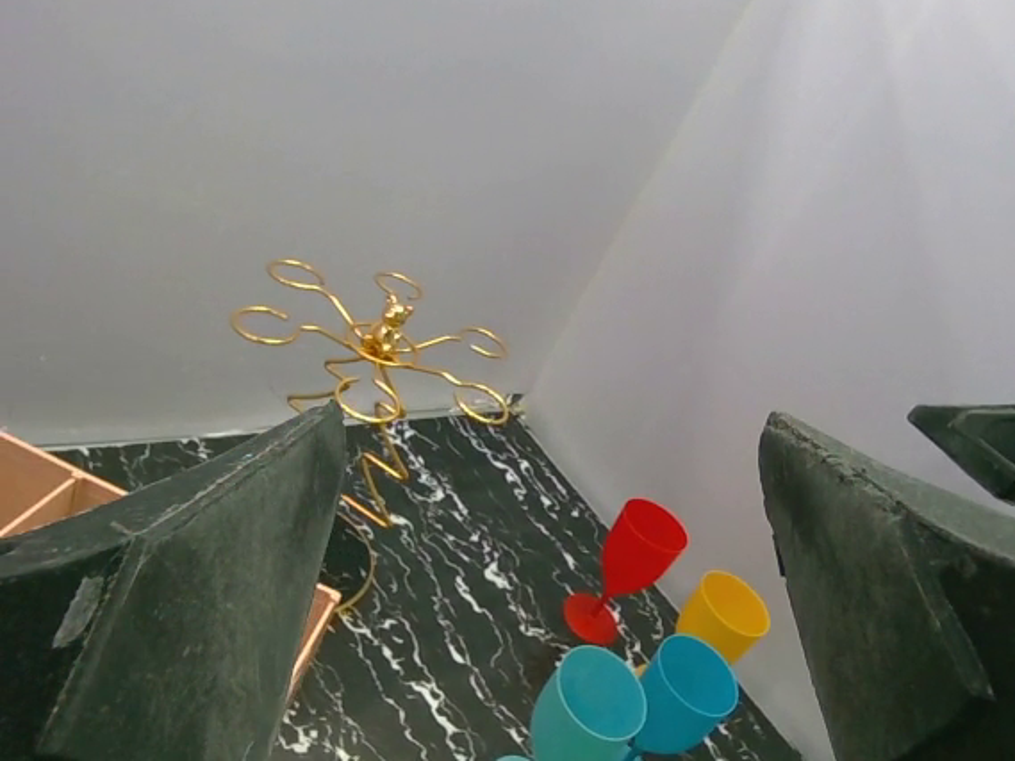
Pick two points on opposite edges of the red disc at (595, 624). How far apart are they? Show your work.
Physical span ≈ 7.4 cm
Endpoints: (568, 597), (612, 641)
Span in the image = √((612 − 568)² + (641 − 597)²) = 62 px
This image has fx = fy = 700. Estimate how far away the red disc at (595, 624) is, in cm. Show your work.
Distance = focal length × physical span / span in the image = 700 × 7.4 / 62 = 83.5 cm
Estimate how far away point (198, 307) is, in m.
0.76
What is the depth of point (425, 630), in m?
0.74
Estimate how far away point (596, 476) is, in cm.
110.3
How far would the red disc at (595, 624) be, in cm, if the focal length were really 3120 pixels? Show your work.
Distance = focal length × physical span / span in the image = 3120 × 7.4 / 62 = 372.4 cm
